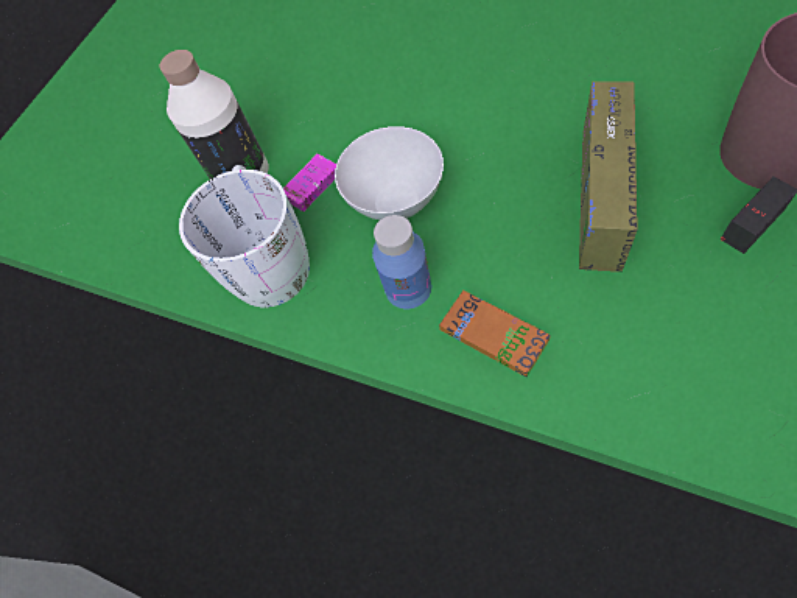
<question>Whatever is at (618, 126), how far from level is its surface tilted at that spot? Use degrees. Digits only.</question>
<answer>0</answer>
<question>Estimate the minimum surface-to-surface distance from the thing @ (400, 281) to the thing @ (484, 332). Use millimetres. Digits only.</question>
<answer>27</answer>
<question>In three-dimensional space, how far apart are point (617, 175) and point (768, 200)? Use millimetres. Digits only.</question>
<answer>133</answer>
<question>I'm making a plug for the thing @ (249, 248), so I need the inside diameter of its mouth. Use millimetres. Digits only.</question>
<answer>87</answer>
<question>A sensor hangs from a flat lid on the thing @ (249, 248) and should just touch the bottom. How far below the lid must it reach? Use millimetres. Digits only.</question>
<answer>92</answer>
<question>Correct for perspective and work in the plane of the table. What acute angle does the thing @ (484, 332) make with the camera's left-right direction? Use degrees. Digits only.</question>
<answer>34</answer>
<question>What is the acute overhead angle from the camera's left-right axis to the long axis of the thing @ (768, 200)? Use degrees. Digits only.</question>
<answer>43</answer>
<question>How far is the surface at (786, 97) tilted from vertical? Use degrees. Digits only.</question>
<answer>0</answer>
